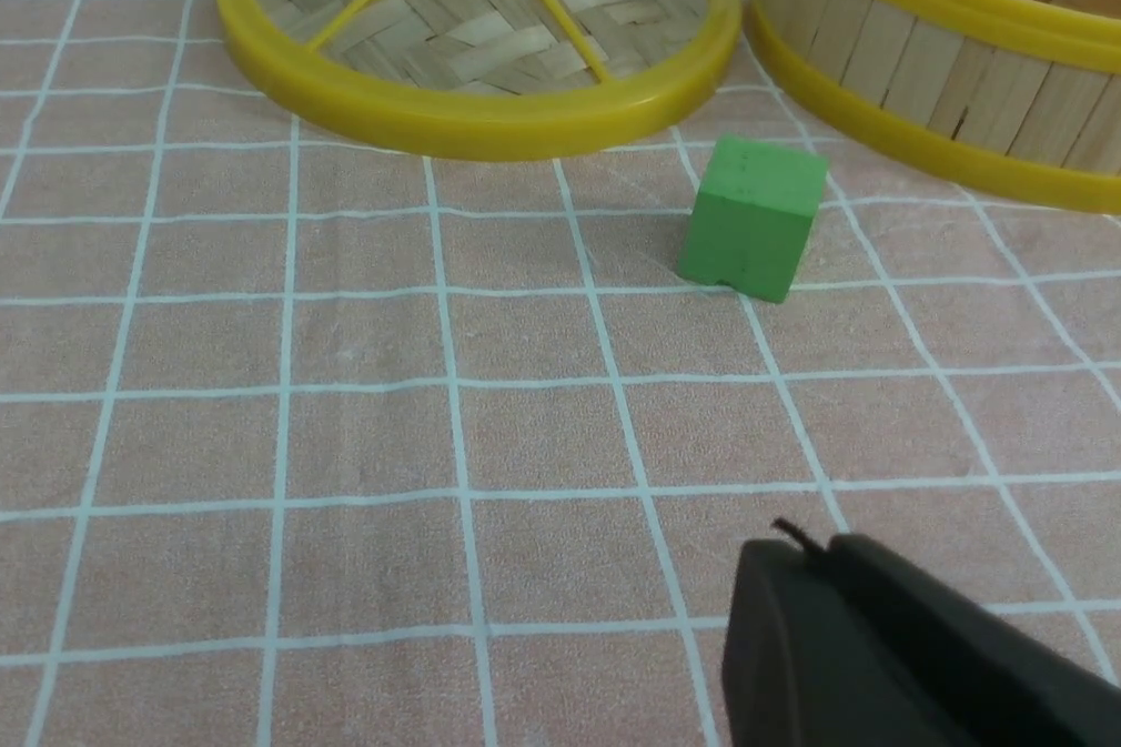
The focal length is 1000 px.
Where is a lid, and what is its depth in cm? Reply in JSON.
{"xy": [478, 114], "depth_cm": 35.2}
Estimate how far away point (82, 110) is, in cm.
36.8
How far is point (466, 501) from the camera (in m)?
0.253
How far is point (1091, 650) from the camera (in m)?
0.232
